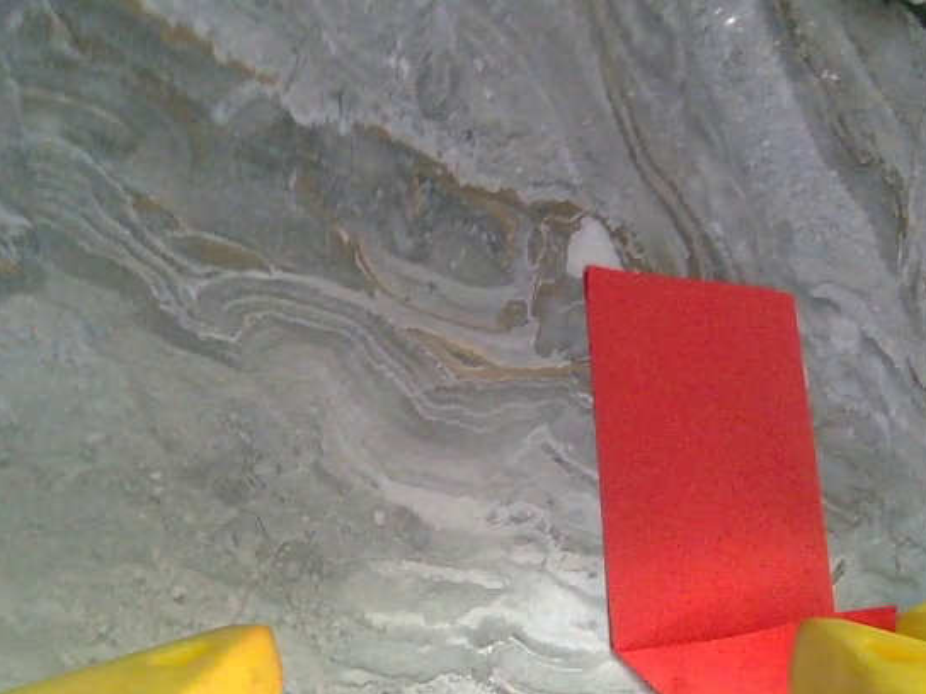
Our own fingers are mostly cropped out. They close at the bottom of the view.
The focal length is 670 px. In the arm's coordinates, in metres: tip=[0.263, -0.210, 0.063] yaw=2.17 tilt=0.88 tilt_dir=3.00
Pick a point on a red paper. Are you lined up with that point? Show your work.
Red paper: at (715, 551)
Spot straight below the gripper: (374, 617)
Error right in the picture ≈ 0.108 m
Error up in the picture ≈ 0.010 m
Picture right, in the arm's axes = (cos(yaw), sin(yaw)) = (cos(2.17), sin(2.17)) = (-0.564, 0.826)
Picture up, in the arm's axes = (-sin(yaw), cos(yaw)) = (-0.826, -0.564)
Move = error right × picture right + error up × picture up = 0.108 × (-0.564, 0.826) + 0.010 × (-0.826, -0.564) = (-0.069, 0.084) m
Target = tip + move = (0.263, -0.210) + (-0.069, 0.084) = (0.194, -0.126) m
Length of the move = √((-0.069)² + 0.084²) = 0.109 m
Lined up (within 0.02 m)? 0.109 ≥ 0.02, so no
